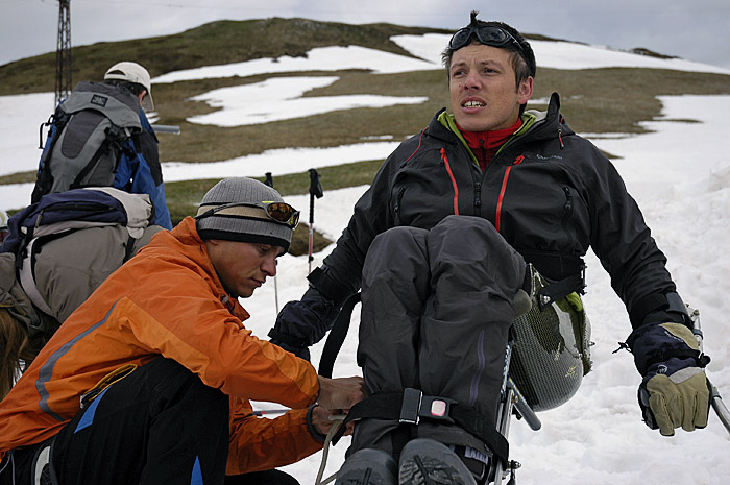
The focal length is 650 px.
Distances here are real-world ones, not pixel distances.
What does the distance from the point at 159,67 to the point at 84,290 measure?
6005 cm

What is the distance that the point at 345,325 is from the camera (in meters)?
3.06

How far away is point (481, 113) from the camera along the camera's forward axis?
3230 millimetres

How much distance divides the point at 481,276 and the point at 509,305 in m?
0.16

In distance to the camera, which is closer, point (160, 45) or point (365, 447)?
point (365, 447)

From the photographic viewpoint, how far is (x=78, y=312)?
2.70m

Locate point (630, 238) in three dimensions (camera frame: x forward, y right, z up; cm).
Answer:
(309, 127, 2)

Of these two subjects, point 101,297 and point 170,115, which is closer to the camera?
point 101,297

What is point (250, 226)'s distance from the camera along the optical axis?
118 inches

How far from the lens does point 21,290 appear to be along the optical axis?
3756 mm

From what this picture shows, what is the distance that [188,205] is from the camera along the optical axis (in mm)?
13367

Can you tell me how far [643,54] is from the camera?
7250 cm

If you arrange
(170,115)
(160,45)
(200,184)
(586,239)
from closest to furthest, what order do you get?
1. (586,239)
2. (200,184)
3. (170,115)
4. (160,45)

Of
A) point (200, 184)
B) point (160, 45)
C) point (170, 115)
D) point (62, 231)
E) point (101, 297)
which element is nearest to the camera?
point (101, 297)

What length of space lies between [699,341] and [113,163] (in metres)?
4.85

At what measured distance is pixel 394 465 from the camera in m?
2.11

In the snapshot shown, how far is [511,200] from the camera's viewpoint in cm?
303

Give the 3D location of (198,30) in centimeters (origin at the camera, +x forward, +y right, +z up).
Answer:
(7688, -1978, 2518)

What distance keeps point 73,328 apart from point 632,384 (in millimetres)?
4037

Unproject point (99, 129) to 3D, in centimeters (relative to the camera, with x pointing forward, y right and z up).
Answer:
(568, -233, 99)

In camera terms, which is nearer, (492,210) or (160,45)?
(492,210)

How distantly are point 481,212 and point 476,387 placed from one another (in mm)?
1079

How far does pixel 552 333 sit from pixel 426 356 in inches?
34.0
